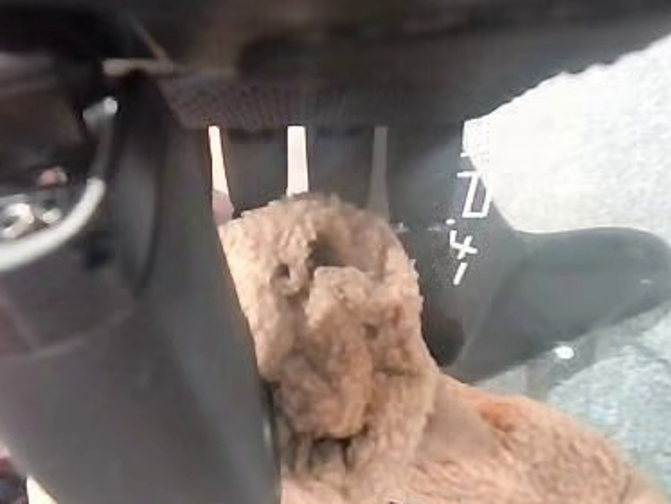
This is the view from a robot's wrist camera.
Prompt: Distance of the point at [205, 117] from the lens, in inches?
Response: ~3.0 in

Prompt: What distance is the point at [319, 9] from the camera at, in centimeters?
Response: ~5.2 cm

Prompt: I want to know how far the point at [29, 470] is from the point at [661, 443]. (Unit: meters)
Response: ~0.528 m

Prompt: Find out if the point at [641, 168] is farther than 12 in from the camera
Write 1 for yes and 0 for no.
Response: 1

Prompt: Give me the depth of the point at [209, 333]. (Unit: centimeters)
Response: ~6.7 cm

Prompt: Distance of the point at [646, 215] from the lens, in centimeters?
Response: ~54.2 cm

